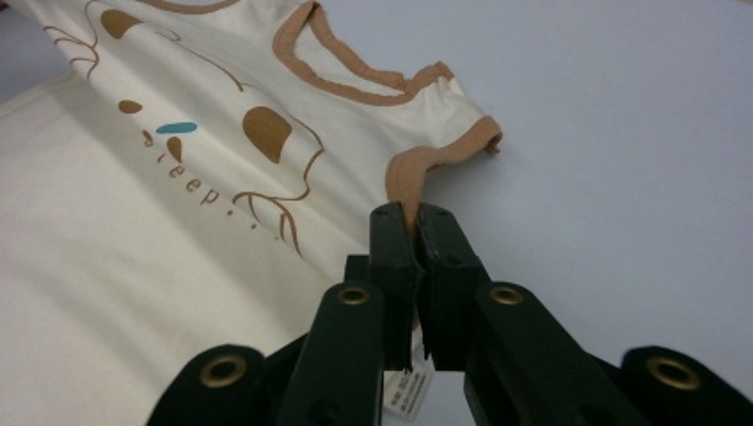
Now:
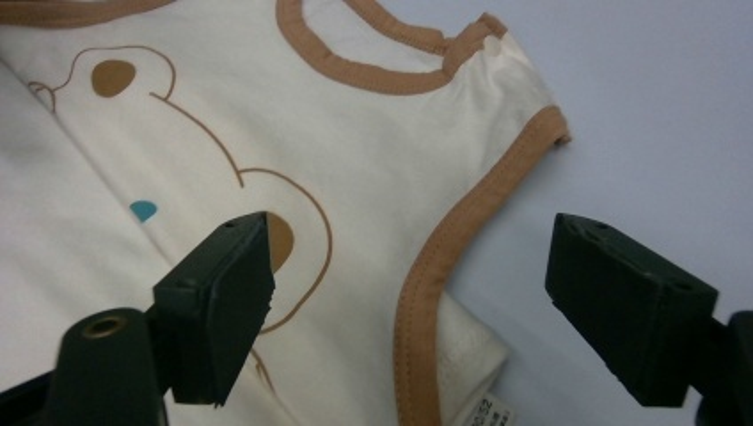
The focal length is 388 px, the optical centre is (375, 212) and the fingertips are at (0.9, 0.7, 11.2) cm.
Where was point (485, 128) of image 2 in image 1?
[441, 126]
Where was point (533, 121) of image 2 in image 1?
[477, 123]
